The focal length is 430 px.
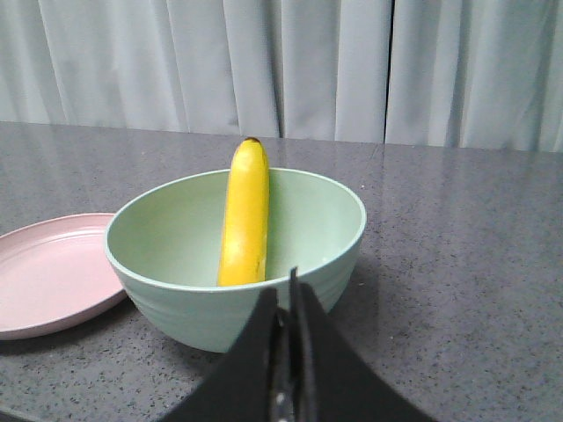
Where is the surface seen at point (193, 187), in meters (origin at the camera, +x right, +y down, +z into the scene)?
(-0.082, -0.013, 0.416)

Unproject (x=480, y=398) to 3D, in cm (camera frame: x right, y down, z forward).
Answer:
(13.4, 13.1, 29.0)

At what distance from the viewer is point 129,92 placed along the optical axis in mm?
922

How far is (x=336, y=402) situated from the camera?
65 mm

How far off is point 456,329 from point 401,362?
6.2cm

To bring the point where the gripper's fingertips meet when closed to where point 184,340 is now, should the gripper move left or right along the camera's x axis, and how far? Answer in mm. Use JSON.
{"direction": "left", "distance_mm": 67}

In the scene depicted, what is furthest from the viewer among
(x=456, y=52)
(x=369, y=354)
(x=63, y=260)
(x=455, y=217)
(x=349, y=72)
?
(x=349, y=72)

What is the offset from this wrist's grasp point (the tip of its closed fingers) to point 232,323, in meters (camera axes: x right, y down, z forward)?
(-0.031, 0.044, 0.151)

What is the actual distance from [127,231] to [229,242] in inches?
3.24

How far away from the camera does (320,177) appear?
0.400 meters

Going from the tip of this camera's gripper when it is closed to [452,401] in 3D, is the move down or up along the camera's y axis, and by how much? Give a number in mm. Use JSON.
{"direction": "down", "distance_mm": 101}

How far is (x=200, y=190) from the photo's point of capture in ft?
1.376

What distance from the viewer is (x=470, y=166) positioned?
0.666 m

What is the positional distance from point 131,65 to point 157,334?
68.6 centimetres

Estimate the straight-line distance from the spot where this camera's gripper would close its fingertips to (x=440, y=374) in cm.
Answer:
24.2

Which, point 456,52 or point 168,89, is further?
point 168,89

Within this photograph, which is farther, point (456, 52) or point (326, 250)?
point (456, 52)

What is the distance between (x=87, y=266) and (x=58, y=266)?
0.032 metres

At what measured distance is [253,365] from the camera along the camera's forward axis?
0.077m

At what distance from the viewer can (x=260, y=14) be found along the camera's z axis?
76.0cm

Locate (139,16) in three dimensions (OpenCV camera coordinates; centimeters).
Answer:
(-26.8, -35.5, 83.9)

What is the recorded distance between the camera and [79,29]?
2.914 feet

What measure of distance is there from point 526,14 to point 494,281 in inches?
17.77

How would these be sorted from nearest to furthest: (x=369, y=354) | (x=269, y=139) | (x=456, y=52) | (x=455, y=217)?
(x=369, y=354) < (x=455, y=217) < (x=456, y=52) < (x=269, y=139)

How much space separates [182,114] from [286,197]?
55.0cm

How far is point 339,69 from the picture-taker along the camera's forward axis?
0.755 metres

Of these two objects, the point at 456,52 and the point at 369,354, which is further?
the point at 456,52
